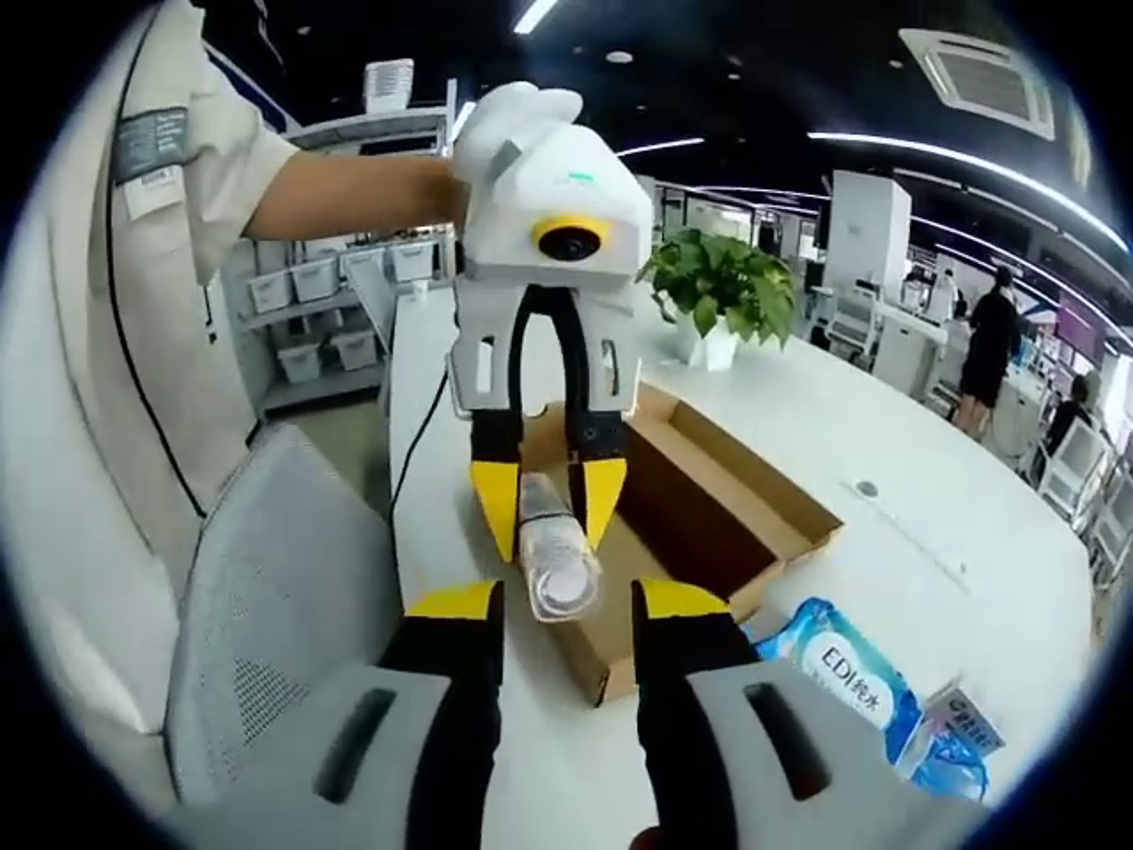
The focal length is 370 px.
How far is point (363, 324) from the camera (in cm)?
230.7
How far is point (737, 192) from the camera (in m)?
4.804
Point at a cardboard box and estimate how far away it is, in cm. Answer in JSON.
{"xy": [710, 517], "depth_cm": 29.1}
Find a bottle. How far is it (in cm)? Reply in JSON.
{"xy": [560, 565], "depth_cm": 12.7}
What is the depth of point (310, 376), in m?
2.157
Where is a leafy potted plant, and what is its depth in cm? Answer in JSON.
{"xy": [730, 291], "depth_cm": 63.3}
